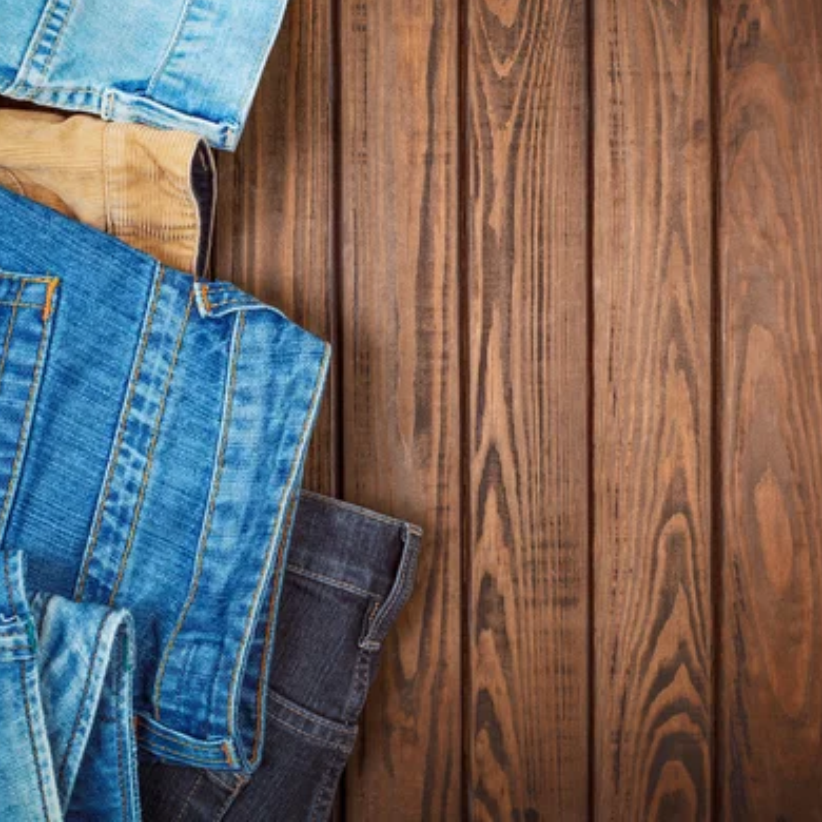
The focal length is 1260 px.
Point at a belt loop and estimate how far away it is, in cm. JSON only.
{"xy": [395, 593], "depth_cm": 55.2}
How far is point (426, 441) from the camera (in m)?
0.577
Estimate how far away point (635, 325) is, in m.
0.575
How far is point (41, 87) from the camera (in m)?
0.518
